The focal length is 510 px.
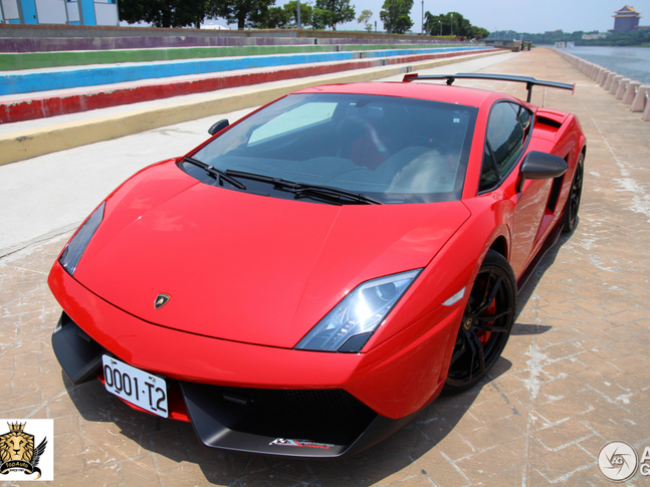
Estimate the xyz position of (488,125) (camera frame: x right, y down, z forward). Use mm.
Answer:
(910, -659, 2790)

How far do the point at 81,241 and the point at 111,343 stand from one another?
0.75 m

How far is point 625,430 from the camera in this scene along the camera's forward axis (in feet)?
7.19

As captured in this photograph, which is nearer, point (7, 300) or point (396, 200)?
point (396, 200)

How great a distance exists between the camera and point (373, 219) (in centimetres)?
216

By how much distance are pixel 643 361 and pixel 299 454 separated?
82.9 inches

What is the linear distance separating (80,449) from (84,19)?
25320 mm

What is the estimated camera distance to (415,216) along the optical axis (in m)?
2.18

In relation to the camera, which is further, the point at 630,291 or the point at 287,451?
the point at 630,291

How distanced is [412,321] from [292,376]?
0.46m

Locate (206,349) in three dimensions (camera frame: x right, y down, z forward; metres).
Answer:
(-0.39, 0.35, 1.68)

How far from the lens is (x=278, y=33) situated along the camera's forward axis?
129ft

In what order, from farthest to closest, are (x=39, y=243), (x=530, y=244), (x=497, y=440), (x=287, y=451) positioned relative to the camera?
(x=39, y=243)
(x=530, y=244)
(x=497, y=440)
(x=287, y=451)

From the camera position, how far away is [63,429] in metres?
2.11

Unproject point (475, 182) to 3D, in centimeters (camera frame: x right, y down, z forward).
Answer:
(74, -30, 245)

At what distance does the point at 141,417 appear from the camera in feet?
7.12

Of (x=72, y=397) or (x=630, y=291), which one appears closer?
(x=72, y=397)

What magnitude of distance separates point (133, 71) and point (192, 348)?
12702 mm

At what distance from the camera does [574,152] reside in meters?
4.26

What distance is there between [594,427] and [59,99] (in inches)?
346

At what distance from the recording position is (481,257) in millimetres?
2139

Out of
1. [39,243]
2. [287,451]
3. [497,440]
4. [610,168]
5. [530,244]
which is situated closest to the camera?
[287,451]

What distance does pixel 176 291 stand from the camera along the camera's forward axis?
187 cm
